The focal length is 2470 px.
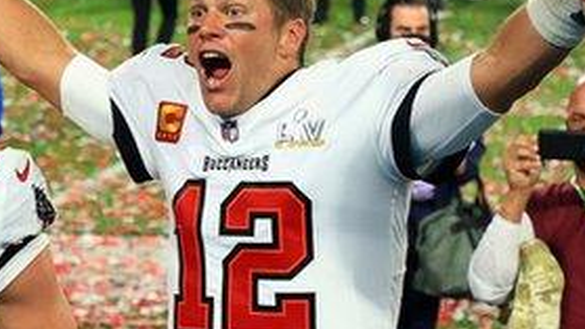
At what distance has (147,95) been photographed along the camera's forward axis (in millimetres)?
6688

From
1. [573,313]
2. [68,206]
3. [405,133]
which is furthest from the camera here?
[68,206]

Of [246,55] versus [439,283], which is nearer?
[246,55]

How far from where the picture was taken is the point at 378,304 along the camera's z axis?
6.41 metres

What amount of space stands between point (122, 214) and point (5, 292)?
11.4m

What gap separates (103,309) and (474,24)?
39.9 feet

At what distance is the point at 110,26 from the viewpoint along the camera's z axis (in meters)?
26.2

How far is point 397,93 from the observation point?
20.5ft

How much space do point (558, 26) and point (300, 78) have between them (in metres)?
1.09

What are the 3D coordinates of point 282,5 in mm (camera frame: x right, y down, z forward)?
(-28, -419, 6504)

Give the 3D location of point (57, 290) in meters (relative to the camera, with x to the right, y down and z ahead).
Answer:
(-0.64, 0.34, 6.70)

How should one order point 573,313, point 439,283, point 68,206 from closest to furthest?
point 573,313 < point 439,283 < point 68,206

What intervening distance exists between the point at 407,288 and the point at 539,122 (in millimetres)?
10676

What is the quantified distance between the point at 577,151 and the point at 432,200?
9.88 feet

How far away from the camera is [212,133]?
21.2 ft

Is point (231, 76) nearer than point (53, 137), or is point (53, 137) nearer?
point (231, 76)

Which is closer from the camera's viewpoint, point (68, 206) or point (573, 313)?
point (573, 313)

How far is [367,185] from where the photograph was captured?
6330 mm

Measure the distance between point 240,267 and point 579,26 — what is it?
1224mm

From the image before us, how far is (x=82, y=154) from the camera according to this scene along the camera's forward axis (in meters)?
20.4

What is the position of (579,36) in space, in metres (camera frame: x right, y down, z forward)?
(0.65, -0.29, 5.60)

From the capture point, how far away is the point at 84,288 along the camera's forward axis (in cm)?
1548

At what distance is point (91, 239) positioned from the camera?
17.0m
